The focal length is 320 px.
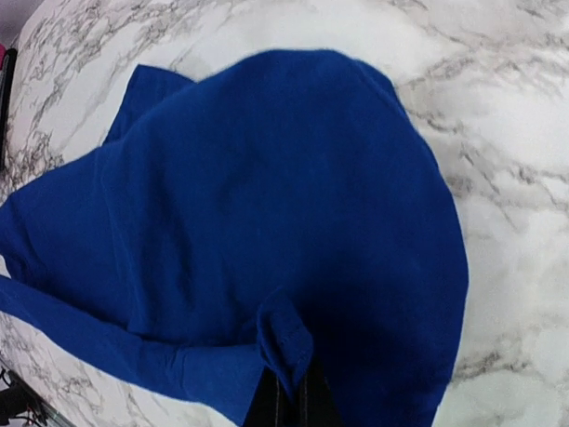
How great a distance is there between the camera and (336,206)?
5.32 inches

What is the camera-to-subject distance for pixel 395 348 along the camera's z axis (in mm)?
144

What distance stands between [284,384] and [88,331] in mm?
261

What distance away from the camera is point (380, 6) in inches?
5.99

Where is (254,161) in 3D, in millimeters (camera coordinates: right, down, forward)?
(-13, -23, 140)

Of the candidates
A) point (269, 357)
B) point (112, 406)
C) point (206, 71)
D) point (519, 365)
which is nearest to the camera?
point (269, 357)

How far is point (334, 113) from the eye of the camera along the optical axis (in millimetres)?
130

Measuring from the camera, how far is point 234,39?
19.3 cm

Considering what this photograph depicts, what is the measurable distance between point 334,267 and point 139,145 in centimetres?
11.4

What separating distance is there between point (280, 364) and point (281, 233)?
0.070 meters

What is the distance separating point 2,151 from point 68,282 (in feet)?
1.164

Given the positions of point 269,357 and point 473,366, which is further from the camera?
point 473,366

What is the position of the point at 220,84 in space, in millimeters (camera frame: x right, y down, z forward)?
(-28, -57, 132)

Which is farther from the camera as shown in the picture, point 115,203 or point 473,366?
point 115,203

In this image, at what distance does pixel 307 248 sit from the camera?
14.3 cm

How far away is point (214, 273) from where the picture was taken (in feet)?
0.587

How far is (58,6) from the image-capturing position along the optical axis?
32.0 centimetres

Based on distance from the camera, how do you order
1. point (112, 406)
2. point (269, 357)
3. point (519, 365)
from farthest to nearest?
point (112, 406) → point (519, 365) → point (269, 357)

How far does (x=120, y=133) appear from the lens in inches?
9.22

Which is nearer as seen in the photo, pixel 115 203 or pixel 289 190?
pixel 289 190

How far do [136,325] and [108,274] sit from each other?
5.6 cm

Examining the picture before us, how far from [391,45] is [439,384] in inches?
7.24

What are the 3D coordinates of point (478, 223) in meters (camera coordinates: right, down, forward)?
(0.097, 0.005, 0.140)
